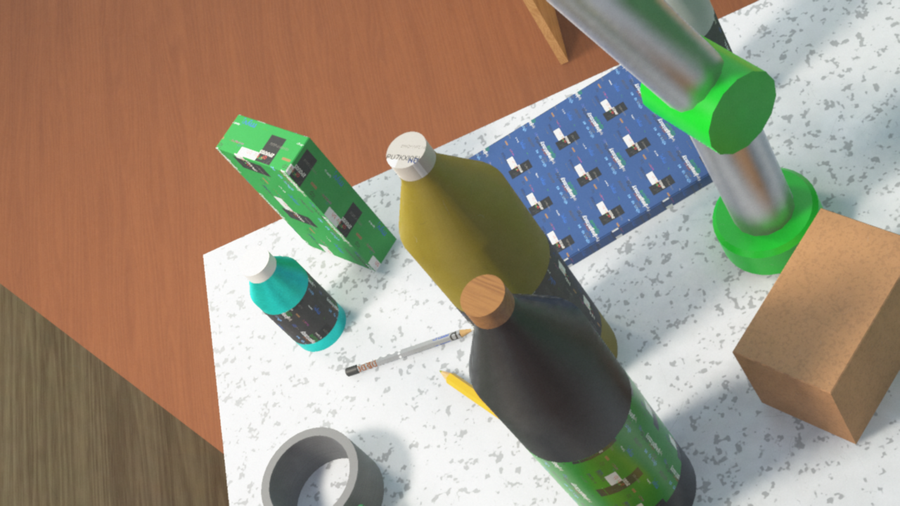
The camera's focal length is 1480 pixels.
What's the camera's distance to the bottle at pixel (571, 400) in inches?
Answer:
37.3 in
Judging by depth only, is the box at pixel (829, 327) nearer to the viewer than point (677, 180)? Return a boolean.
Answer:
true
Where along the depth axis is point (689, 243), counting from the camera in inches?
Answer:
49.0 in
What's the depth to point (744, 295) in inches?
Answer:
47.1 in
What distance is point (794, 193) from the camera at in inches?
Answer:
46.7 in
